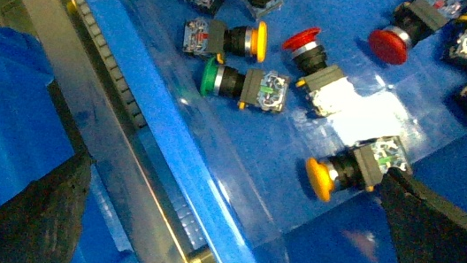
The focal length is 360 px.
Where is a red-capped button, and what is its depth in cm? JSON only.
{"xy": [386, 44], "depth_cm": 30.4}
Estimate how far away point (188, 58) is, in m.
0.34
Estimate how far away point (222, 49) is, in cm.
32.3
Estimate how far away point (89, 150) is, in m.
0.33
